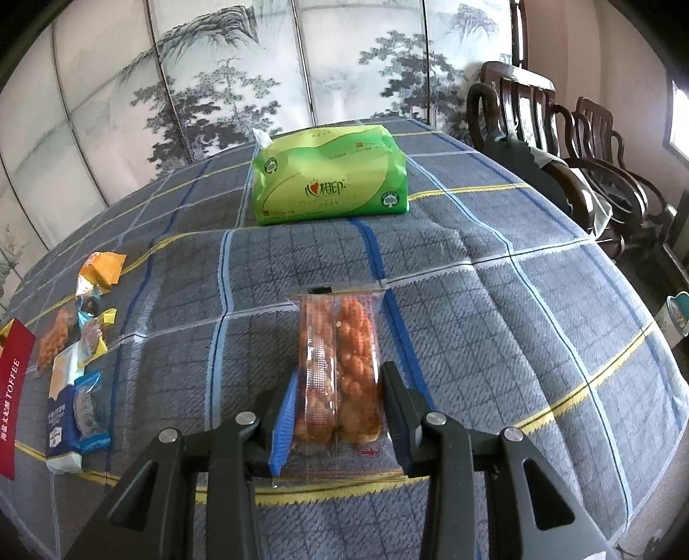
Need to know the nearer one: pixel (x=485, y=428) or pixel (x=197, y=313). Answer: pixel (x=485, y=428)
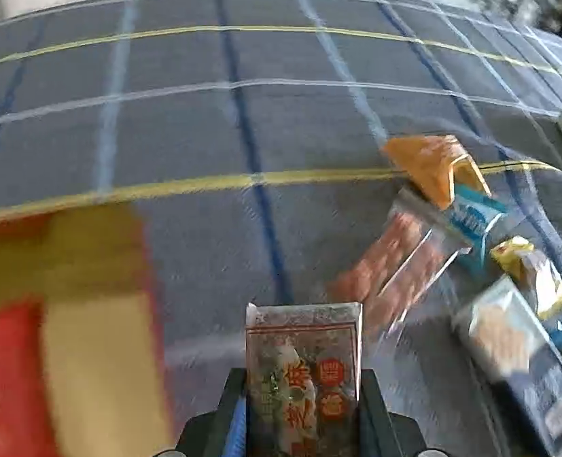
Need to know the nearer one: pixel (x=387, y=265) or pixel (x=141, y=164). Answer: pixel (x=387, y=265)
